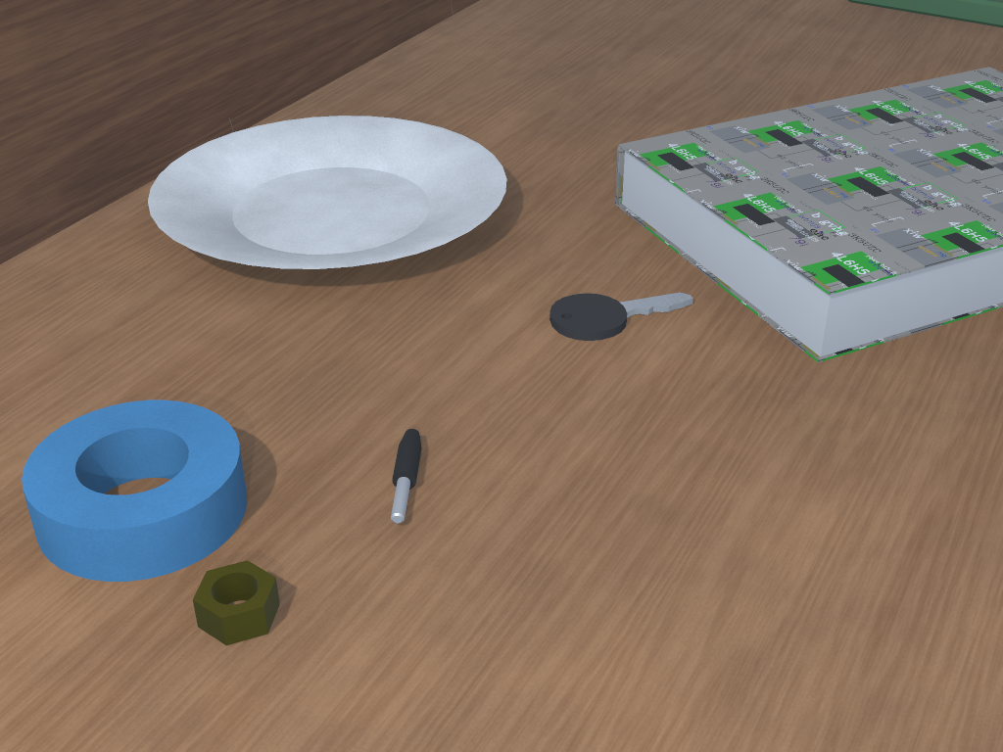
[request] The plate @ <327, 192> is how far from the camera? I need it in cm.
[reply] about 54.9 cm
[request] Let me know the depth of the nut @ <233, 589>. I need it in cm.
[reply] about 34.2 cm
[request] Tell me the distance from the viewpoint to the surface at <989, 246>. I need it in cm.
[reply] about 45.3 cm
